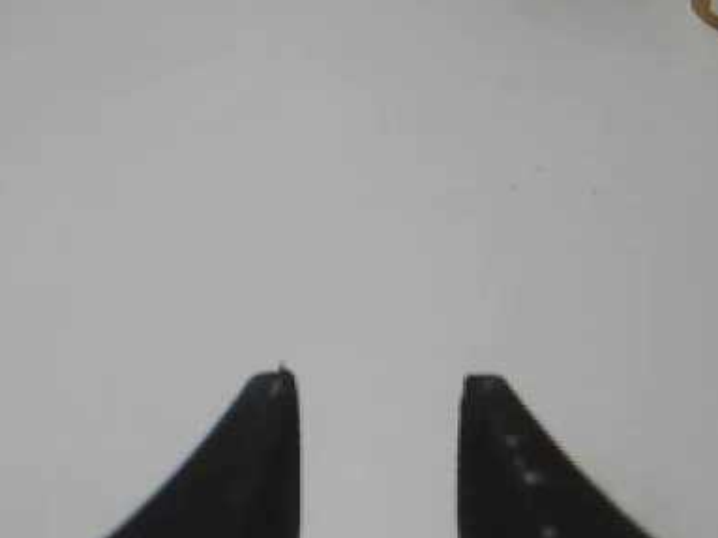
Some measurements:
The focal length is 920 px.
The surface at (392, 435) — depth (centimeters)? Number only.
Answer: 35.0
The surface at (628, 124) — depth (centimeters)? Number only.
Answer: 43.6
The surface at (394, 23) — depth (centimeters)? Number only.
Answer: 48.3
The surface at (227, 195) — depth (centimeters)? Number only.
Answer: 41.9
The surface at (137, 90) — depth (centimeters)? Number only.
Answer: 46.0
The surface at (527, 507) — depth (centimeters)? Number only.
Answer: 8.7
